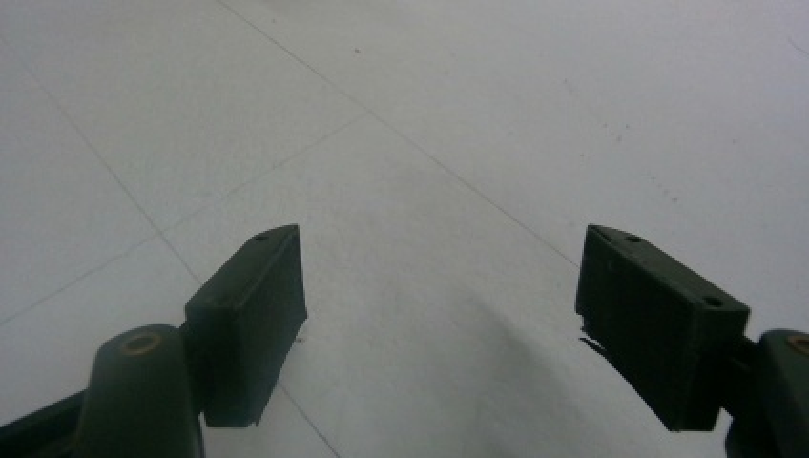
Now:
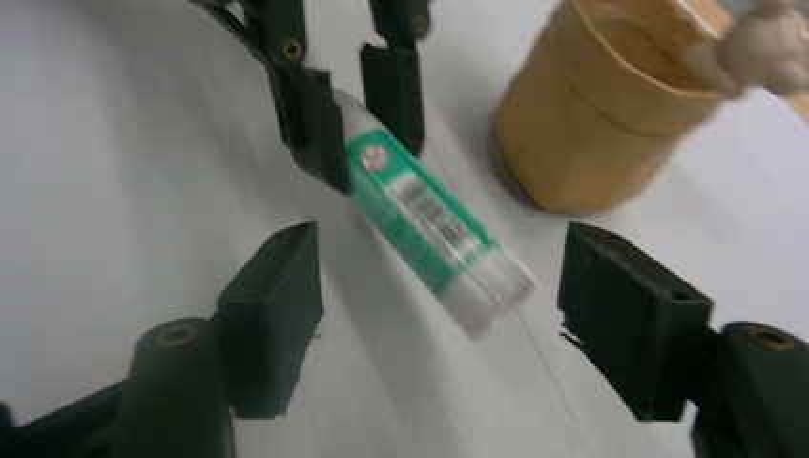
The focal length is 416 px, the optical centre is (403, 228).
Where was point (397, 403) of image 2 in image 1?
[164, 110]
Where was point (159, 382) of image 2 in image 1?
on the gripper
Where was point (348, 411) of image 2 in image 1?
[117, 123]
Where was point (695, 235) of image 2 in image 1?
out of view
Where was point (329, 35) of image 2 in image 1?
out of view
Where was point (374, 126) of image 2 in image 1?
out of view
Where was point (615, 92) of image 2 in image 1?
out of view
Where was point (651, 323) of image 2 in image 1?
on the gripper
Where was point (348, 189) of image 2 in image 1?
moved
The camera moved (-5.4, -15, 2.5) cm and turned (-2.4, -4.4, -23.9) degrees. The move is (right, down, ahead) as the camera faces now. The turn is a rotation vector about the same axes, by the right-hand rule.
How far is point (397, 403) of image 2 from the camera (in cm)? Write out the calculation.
Match in image 1: (164, 110)
Lens distortion: small
Without the rotation = (164, 110) rotated by (2.4, 4.4, 23.9) degrees = (270, 17)
Shift in y = 17 - 403 = -386 px
Pixels from centre = 17 - 228 = -211 px
Depth = (focal length · move down - pixels from centre · move ahead) / shift = (416 · (-15) - (-211) · 2.5) / (-386) = (-6240 - (-527.5)) / (-386) = -5712.5 / (-386) = 14.8 cm
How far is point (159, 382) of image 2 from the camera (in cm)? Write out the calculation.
Match in image 1: it moves with the camera, so can't triangulate
Depth by eye ≈ 5.4 cm
